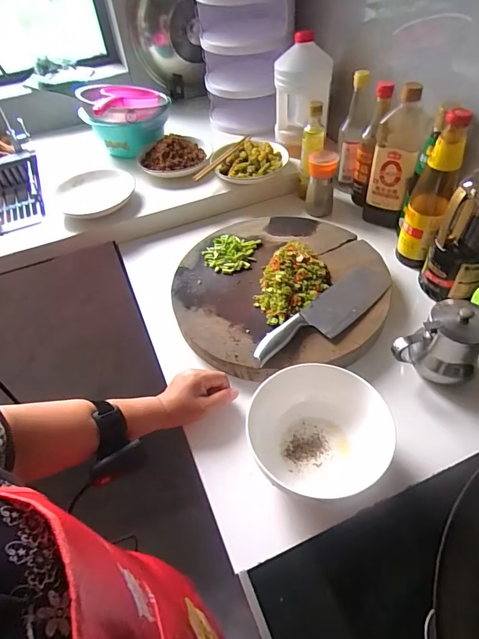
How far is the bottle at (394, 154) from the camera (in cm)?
79.4
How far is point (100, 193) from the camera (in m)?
0.876
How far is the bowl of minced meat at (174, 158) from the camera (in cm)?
96.9
